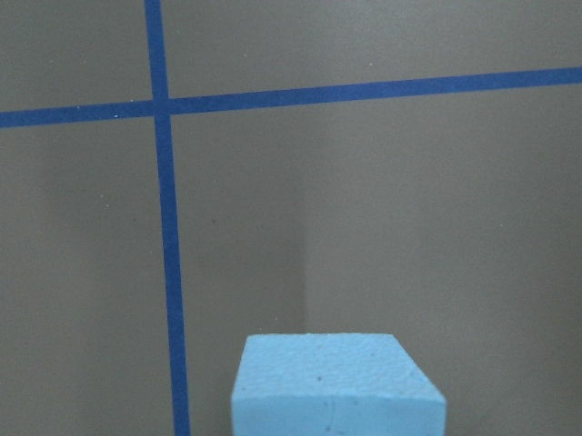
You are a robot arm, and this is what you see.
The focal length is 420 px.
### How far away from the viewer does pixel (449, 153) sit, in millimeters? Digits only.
259

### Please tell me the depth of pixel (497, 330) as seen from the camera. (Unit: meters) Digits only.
0.259

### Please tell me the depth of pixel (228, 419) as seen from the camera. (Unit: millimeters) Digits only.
262

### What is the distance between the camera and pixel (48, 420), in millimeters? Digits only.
262

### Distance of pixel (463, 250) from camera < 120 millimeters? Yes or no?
No.

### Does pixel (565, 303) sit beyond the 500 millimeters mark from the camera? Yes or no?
No.

